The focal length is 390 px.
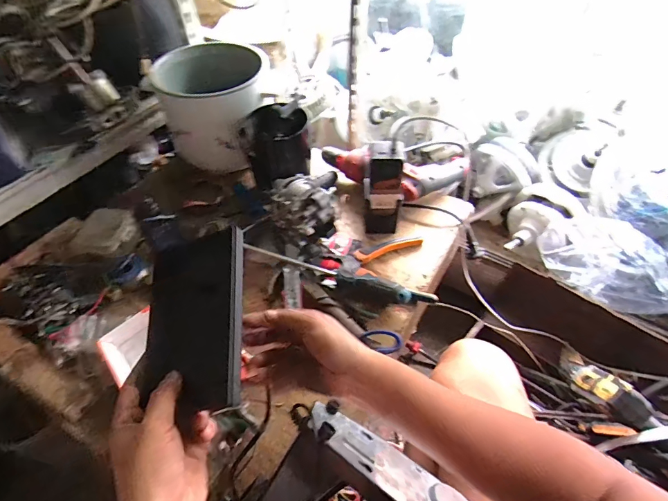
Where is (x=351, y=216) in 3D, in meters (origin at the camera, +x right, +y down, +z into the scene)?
(0.032, -0.062, 0.723)

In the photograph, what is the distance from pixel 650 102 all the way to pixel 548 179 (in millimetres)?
238

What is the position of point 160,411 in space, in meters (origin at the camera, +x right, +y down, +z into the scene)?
(-0.130, 0.121, 0.295)

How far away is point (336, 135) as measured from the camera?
0.919 metres

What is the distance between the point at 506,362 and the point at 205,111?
65.6 cm

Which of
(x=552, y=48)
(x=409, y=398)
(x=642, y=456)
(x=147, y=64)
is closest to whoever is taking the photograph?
(x=409, y=398)

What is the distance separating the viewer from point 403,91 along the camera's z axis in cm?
96.1

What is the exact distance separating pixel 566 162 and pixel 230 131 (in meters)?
0.673

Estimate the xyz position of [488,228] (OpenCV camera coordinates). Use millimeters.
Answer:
(347, -49, 881)

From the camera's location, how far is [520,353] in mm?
787

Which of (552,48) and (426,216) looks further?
(552,48)

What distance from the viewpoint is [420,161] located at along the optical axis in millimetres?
884

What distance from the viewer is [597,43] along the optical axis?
32.42 inches

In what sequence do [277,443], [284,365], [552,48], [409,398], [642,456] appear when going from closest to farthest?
1. [409,398]
2. [284,365]
3. [277,443]
4. [642,456]
5. [552,48]

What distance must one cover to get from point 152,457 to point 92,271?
0.428 meters

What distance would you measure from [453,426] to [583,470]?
100 mm

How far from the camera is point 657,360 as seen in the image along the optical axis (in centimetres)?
69.0

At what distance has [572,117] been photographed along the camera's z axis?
837 mm

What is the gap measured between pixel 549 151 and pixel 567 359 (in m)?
0.431

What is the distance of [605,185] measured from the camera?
0.735 m

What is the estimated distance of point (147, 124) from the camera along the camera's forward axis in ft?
2.709

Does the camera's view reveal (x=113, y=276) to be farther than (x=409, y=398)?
Yes

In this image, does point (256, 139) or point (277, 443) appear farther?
point (256, 139)
